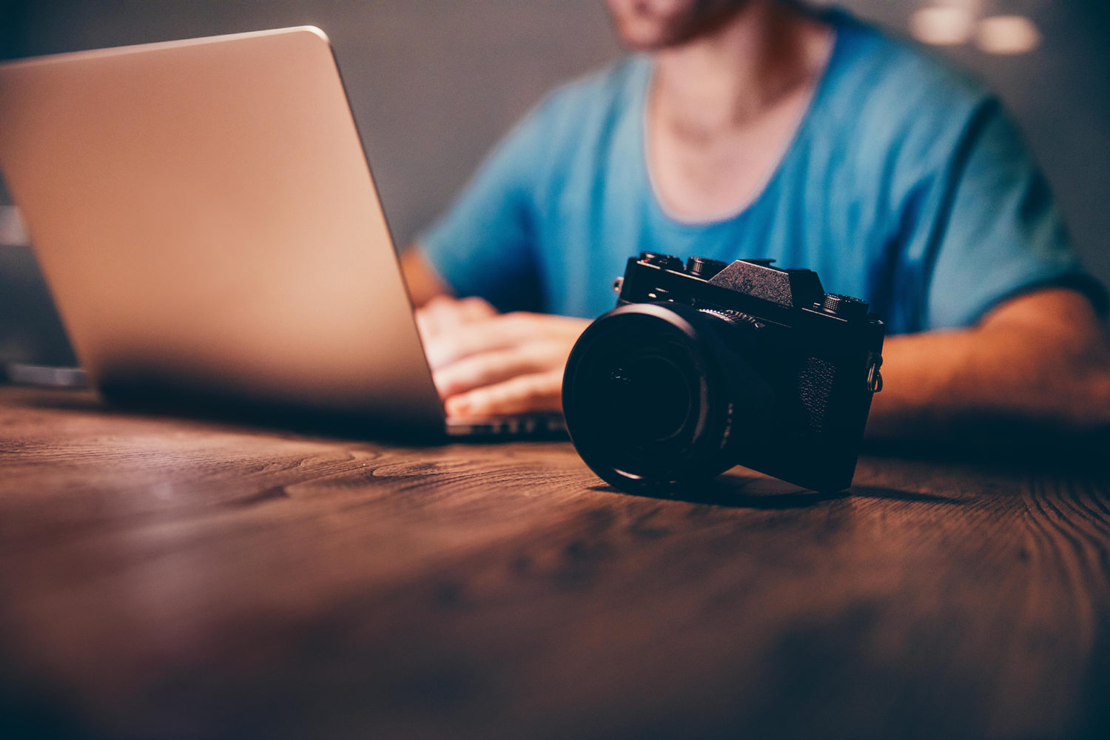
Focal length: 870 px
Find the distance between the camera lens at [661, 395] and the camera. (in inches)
About 13 inches from the camera.
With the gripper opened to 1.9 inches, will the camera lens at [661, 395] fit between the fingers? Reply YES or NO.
NO
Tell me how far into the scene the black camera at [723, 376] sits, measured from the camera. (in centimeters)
It's 31 centimeters away.
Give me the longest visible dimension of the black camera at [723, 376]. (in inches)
That's around 5 inches.
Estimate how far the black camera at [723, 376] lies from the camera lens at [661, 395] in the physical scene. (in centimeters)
Somewhere around 3 centimeters.
